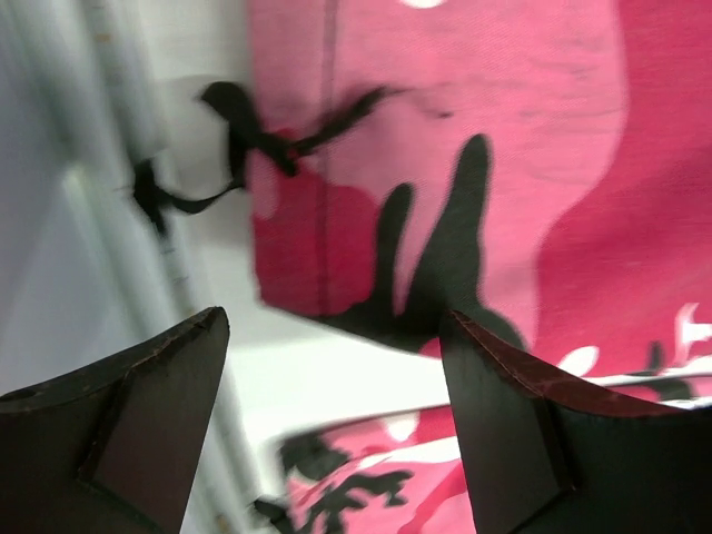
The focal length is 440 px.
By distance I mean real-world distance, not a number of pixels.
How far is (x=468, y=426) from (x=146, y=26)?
0.145 meters

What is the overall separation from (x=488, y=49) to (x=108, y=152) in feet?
0.408

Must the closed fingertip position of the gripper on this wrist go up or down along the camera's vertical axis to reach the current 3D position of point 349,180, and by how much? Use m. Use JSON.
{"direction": "up", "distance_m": 0.045}

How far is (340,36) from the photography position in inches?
4.61

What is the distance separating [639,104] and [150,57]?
15.2 centimetres

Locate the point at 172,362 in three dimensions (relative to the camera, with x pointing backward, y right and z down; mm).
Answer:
(-106, -43, 22)

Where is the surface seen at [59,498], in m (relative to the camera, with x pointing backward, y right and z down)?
(-0.068, -0.045, 0.036)

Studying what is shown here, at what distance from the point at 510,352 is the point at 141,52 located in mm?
134

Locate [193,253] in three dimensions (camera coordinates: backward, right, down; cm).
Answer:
(-17.0, -6.0, -0.7)

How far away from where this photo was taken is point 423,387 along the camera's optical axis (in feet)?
0.754

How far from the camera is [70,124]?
0.453 ft

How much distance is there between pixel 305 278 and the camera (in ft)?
0.495

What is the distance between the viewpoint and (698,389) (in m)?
0.246

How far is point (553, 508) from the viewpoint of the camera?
7.1 cm

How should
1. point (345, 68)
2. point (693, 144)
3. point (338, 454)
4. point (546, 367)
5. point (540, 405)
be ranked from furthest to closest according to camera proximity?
point (338, 454)
point (693, 144)
point (345, 68)
point (546, 367)
point (540, 405)

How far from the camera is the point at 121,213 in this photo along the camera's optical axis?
15.8cm

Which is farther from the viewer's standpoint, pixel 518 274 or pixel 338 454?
pixel 338 454

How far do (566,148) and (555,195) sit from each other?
0.015 metres

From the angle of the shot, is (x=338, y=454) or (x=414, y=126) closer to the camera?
(x=414, y=126)

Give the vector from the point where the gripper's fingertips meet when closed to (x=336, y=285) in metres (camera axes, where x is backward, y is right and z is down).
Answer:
(-0.003, 0.001, -0.012)

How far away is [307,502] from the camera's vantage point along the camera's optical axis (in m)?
0.269

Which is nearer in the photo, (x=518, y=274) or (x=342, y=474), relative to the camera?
(x=518, y=274)

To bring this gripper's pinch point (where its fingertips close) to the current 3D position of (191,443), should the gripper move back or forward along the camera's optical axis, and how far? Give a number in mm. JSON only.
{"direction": "back", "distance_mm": 31}

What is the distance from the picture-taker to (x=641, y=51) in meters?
0.129

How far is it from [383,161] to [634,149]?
8.6cm

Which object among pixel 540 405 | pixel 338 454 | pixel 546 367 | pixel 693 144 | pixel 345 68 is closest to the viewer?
pixel 540 405

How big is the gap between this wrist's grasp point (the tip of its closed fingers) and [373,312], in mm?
18
